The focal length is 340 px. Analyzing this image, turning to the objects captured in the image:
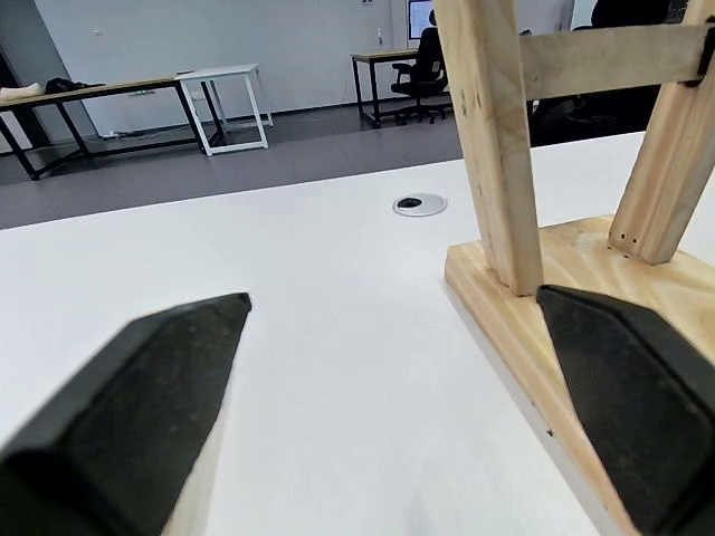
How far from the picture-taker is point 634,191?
22.2 cm

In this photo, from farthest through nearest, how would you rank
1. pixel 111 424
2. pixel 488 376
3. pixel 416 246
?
1. pixel 416 246
2. pixel 488 376
3. pixel 111 424

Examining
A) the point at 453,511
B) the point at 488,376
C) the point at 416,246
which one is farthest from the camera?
the point at 416,246

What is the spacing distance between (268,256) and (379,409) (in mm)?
198

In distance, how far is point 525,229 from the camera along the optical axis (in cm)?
18.3

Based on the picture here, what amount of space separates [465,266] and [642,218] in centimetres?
11.7

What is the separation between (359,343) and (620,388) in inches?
6.67

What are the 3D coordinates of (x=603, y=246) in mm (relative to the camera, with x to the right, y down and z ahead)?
(172, -29, 247)

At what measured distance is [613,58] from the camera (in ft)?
0.540

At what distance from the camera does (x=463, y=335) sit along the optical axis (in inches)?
8.74

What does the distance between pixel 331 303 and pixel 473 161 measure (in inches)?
5.52

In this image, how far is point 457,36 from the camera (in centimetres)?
15.1

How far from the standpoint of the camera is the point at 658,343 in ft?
0.194

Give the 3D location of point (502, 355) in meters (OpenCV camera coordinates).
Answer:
(0.080, 0.041, 0.201)

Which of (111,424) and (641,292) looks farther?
(641,292)

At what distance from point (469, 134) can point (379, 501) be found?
0.181 m

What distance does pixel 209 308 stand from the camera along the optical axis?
3.11 inches

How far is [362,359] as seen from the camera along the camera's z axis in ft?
0.699

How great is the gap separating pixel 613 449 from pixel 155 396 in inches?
3.44

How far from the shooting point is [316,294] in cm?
27.1

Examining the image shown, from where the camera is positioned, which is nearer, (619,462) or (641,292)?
(619,462)

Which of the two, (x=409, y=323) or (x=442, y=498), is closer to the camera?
(x=442, y=498)

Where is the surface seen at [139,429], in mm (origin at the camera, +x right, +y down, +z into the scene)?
(-38, 24, 56)
